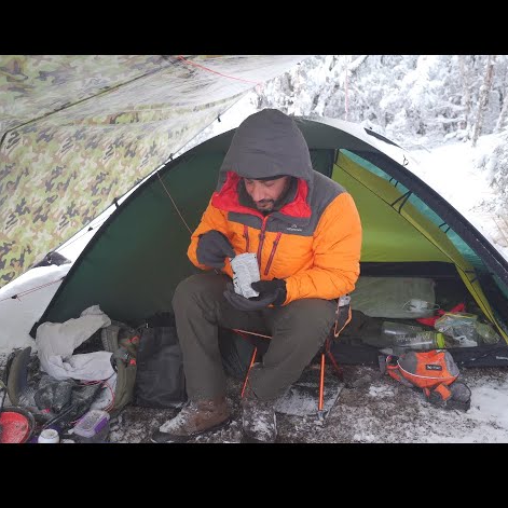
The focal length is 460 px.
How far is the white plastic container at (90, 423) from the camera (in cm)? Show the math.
Opposite edges: (72, 434), (109, 414)
True size ≈ 21.0 cm
Apparent size = √((109 - 72)² + (434 - 414)²) = 42 px
Distance = focal length · true size / apparent size = 460 · 21.0 / 42 = 230.0 cm
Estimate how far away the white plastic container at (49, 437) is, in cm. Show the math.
Opposite edges: (37, 438), (59, 438)
True size ≈ 10.4 cm
Apparent size = 59 - 37 = 22 px
Distance = focal length · true size / apparent size = 460 · 10.4 / 22 = 217.5 cm
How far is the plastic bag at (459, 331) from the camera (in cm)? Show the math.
Opposite edges: (433, 327), (476, 327)
True size ≈ 28.8 cm
Apparent size = 476 - 433 = 43 px
Distance = focal length · true size / apparent size = 460 · 28.8 / 43 = 308.1 cm
